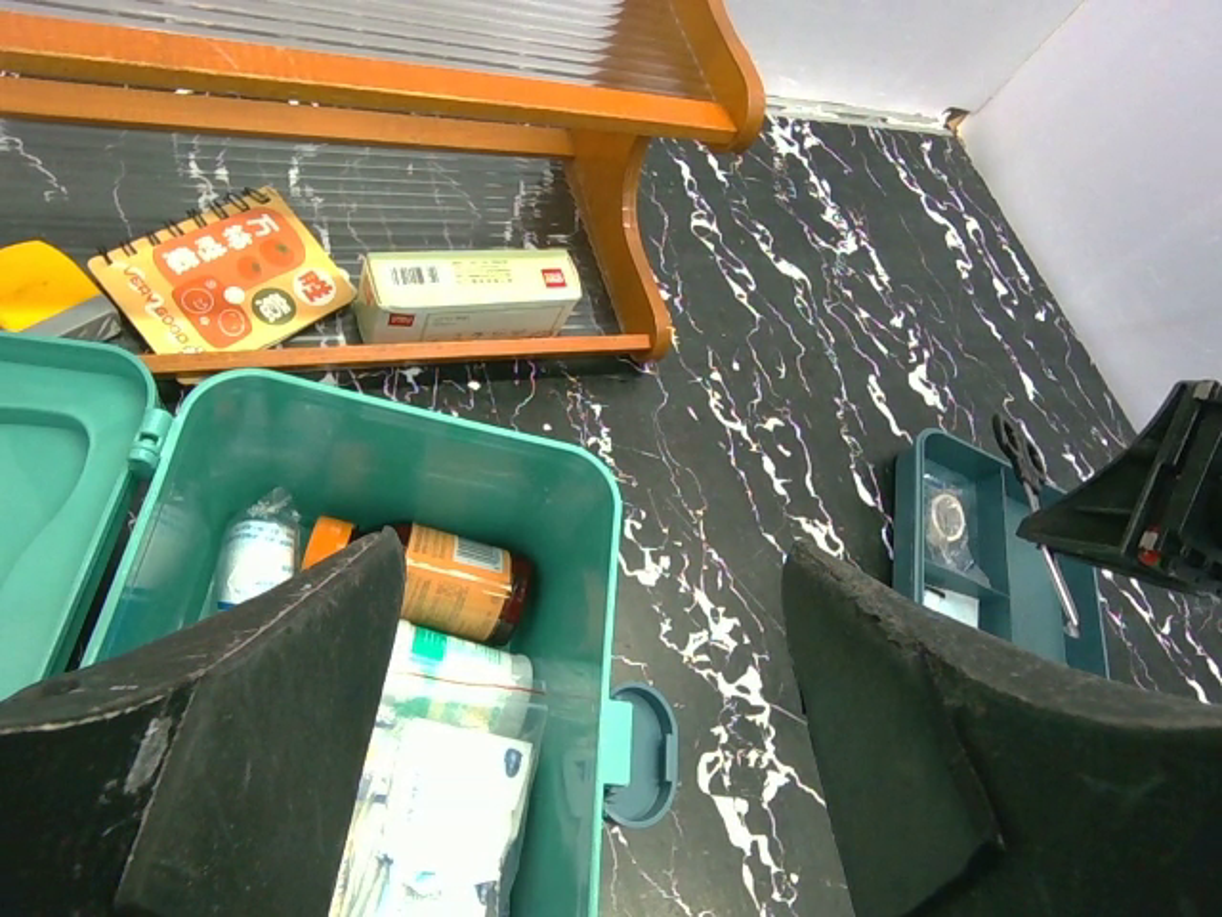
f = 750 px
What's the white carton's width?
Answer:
about 0.046 meters
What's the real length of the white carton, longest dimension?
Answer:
about 0.117 meters
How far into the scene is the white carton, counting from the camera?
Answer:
about 0.397 meters
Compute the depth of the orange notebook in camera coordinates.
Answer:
about 0.388 meters
